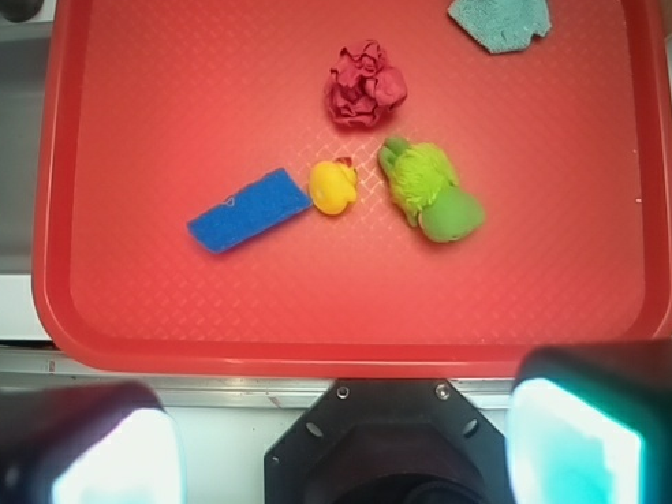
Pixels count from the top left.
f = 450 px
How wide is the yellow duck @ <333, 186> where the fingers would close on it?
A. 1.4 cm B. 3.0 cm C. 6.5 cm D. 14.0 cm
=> B
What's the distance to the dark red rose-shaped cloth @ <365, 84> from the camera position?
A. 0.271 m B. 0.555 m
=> A
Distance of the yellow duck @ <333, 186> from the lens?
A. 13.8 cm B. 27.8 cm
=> B
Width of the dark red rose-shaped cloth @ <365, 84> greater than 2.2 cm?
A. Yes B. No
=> A
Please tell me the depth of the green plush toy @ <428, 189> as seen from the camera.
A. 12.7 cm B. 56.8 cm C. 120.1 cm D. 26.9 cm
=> D
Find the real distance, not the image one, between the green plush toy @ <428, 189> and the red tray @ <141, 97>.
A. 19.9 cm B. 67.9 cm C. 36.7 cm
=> A
